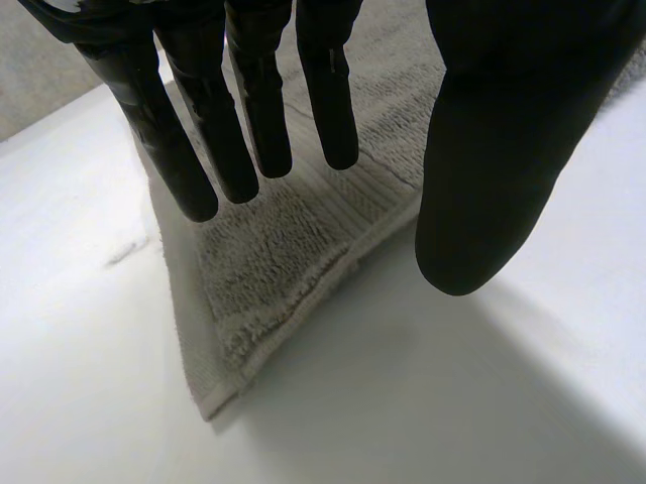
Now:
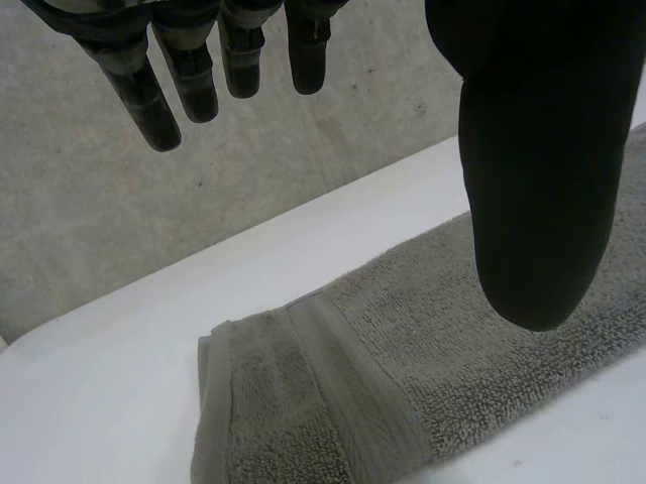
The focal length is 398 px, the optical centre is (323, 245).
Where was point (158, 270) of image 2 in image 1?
[97, 87]
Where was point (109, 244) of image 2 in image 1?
[36, 59]
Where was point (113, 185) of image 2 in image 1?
out of view
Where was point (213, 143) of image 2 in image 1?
out of view
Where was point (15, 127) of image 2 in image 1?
out of view
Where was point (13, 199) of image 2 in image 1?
out of view
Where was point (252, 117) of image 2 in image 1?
out of view
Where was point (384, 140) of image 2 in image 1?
out of view
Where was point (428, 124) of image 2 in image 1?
out of view
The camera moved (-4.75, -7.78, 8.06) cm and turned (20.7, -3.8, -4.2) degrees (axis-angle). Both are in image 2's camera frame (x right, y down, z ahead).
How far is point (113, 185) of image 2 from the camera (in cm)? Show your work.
Same point in image 1: out of view, so can't triangulate
Depth ≈ 59.3 cm
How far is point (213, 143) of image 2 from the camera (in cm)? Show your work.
Same point in image 1: out of view, so can't triangulate
Depth ≈ 62.8 cm
